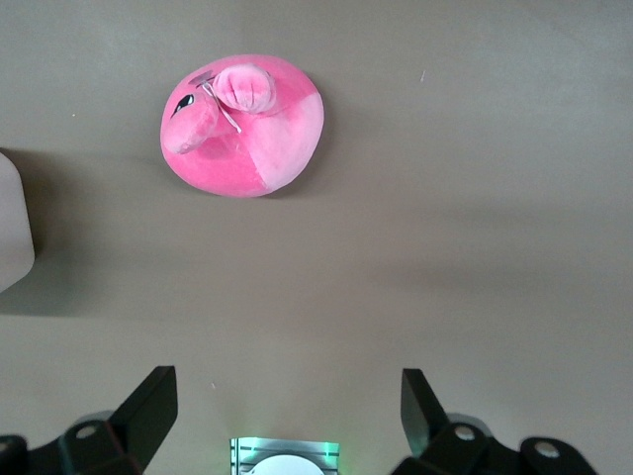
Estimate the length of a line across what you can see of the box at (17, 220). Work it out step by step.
Real size ~ 15.5 cm
Endpoints: (17, 169), (17, 281)
Size in pixels = 281 - 169 = 112 px
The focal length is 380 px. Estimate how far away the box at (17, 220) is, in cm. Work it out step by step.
Depth = focal length * real size / size in pixels = 380 * 15.5 / 112 = 52.6 cm
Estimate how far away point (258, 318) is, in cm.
59.8
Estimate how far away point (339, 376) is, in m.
0.632
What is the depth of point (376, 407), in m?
0.653
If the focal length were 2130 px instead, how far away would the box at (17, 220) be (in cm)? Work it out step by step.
Depth = focal length * real size / size in pixels = 2130 * 15.5 / 112 = 294.8 cm
